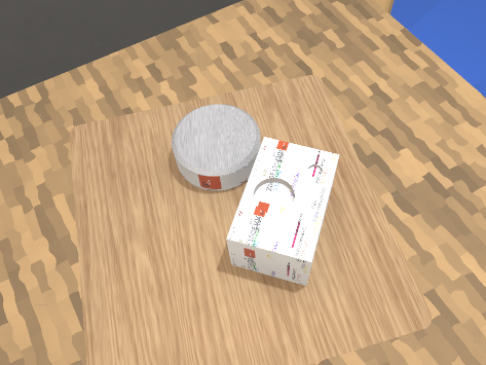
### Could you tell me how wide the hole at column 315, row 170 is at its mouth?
0.5 inches

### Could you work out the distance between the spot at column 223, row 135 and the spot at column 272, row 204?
3.7 inches

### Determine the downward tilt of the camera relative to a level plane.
59°

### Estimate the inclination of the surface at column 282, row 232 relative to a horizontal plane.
0°

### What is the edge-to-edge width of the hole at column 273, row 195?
1.3 inches

